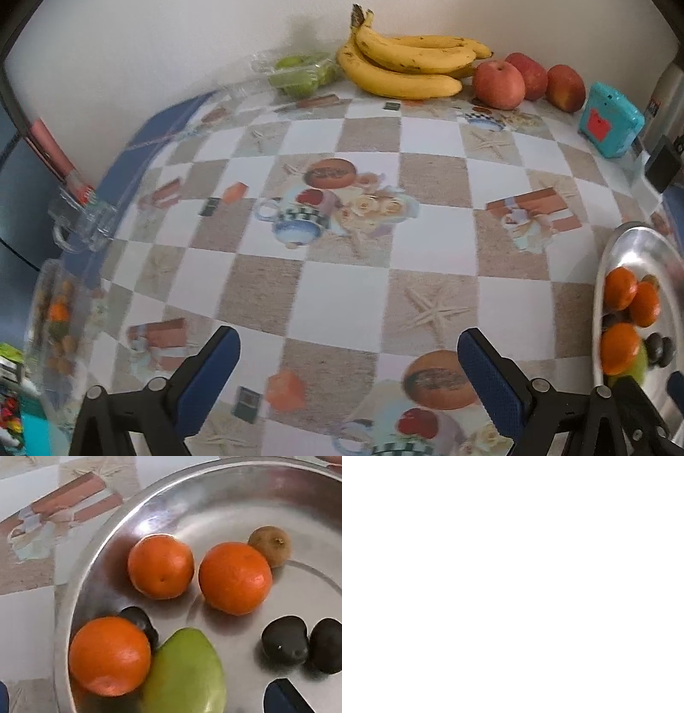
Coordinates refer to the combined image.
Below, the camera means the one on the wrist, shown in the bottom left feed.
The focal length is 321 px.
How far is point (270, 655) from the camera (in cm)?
15.2
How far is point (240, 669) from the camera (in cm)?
16.5
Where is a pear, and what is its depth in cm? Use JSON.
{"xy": [184, 692], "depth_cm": 13.2}
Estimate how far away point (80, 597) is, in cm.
16.7
